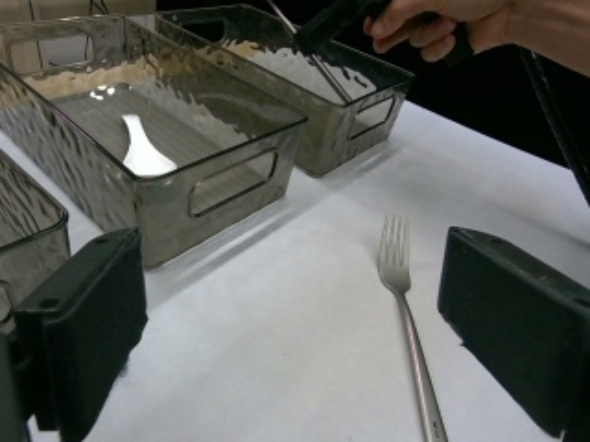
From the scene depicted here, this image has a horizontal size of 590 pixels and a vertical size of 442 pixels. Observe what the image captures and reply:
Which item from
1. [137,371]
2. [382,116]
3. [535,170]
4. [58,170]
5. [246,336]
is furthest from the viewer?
[535,170]

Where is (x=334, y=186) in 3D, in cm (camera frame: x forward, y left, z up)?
(38.4, -3.6, 3.2)

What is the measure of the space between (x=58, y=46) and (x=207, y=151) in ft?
0.599

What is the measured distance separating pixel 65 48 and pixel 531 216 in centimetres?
49.7

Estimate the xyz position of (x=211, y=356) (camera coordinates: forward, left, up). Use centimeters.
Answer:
(22.5, 4.8, -7.8)

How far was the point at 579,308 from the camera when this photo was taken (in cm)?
6.5

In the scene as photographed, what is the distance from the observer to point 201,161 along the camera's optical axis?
0.772ft

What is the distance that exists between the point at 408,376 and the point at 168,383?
0.459 feet

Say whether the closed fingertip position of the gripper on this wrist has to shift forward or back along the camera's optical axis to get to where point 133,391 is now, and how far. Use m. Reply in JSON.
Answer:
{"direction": "forward", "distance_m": 0.086}

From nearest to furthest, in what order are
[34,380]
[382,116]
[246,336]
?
[34,380] < [246,336] < [382,116]

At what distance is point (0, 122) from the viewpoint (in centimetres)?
32.9

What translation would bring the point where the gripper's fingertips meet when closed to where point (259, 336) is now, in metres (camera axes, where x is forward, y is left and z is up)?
(0.129, 0.022, -0.063)

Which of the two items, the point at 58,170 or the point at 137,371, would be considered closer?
the point at 137,371

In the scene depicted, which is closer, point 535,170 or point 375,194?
point 375,194

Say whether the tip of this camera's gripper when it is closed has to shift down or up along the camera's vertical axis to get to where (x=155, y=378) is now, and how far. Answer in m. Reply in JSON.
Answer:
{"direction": "down", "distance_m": 0.077}

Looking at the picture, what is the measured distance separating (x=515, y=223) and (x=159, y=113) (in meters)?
0.375

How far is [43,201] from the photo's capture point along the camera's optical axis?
18.9 centimetres

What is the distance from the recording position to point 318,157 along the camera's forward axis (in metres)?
0.377

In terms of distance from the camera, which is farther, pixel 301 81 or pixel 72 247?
pixel 301 81

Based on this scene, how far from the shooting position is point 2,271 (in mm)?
161

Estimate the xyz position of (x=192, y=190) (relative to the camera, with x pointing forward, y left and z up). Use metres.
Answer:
(0.244, 0.064, 0.019)

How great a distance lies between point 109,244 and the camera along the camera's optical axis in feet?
0.279

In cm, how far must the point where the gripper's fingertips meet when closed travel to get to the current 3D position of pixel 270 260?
18.2

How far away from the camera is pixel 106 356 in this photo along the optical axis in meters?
0.073

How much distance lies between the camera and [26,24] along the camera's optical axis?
341 mm

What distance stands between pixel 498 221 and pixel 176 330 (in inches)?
12.56

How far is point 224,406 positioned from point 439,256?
0.706ft
